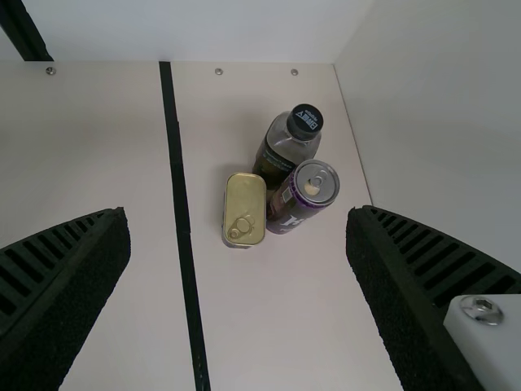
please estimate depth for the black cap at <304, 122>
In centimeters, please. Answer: Close to 35.9 cm.
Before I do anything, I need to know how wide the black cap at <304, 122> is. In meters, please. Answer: Looks like 0.038 m.
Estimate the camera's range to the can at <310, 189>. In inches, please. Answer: 13.9 in.
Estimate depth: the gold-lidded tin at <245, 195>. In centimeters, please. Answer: Approximately 44.1 cm.
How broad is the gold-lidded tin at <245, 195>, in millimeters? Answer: 55 mm wide.
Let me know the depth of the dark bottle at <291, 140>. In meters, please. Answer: Looks like 0.379 m.
